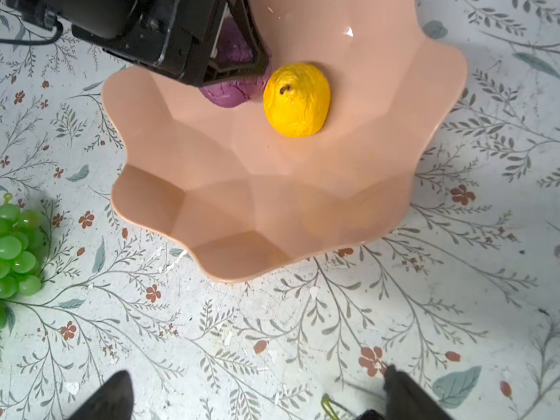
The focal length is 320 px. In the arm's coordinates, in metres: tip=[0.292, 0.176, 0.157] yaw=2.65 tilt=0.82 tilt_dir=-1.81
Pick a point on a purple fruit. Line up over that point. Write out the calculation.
Purple fruit: at (231, 93)
Spot straight below the gripper: (310, 349)
Gap right in the picture ≈ -0.043 m
Gap up in the picture ≈ 0.172 m
Picture right, in the arm's axes = (cos(yaw), sin(yaw)) = (cos(2.65), sin(2.65)) = (-0.882, 0.472)
Picture up, in the arm's axes = (-sin(yaw), cos(yaw)) = (-0.472, -0.882)
Move = gap right × picture right + gap up × picture up = -0.043 × (-0.882, 0.472) + 0.172 × (-0.472, -0.882) = (-0.043, -0.172) m
Target = tip + move = (0.292, 0.176) + (-0.043, -0.172) = (0.249, 0.004) m
Distance to move = √((-0.043)² + (-0.172)²) = 0.177 m
Lined up before moving (within 0.02 m)? 0.177 ≥ 0.02, so no
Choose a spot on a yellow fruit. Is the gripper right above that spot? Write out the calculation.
Yellow fruit: at (297, 91)
Spot straight below the gripper: (310, 349)
Gap right in the picture ≈ 0.006 m, after correcting for the viewing angle (in raw pixels, the point is left of the landing spot)
Gap up in the picture ≈ 0.164 m
Picture right, in the arm's axes = (cos(yaw), sin(yaw)) = (cos(2.65), sin(2.65)) = (-0.882, 0.472)
Picture up, in the arm's axes = (-sin(yaw), cos(yaw)) = (-0.472, -0.882)
Move = gap right × picture right + gap up × picture up = 0.006 × (-0.882, 0.472) + 0.164 × (-0.472, -0.882) = (-0.083, -0.142) m
Target = tip + move = (0.292, 0.176) + (-0.083, -0.142) = (0.209, 0.034) m
Distance to move = √((-0.083)² + (-0.142)²) = 0.164 m
Lined up (within 0.02 m)? 0.164 ≥ 0.02, so no
